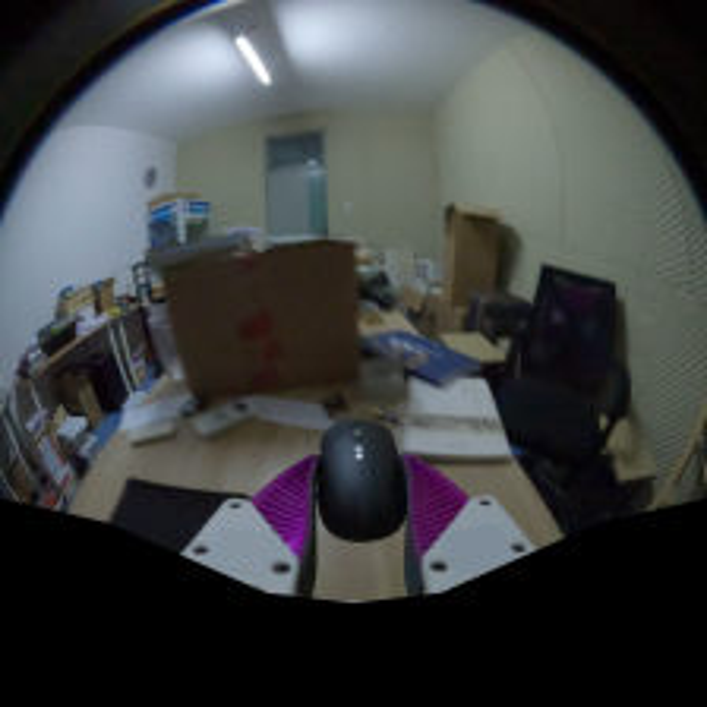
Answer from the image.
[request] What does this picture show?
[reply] A gripper with purple ribbed fingers holds a dark computer mouse over a cluttered wooden desk in an office-like room.
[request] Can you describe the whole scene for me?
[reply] This is a wide fisheye view of a cluttered room with pale walls, a door at the back and crowded shelves on the left. A light wooden desk holds a big brown box, papers and books, and a black chair stands to the right. In the foreground, purple gripper fingers are around a dark computer mouse.
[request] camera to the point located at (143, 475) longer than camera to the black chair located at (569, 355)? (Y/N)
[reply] N
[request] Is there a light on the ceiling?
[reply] Yes, there is a lit tube light on the ceiling.
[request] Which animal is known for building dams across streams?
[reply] The beaver
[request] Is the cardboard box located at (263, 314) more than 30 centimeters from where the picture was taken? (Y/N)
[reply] Y
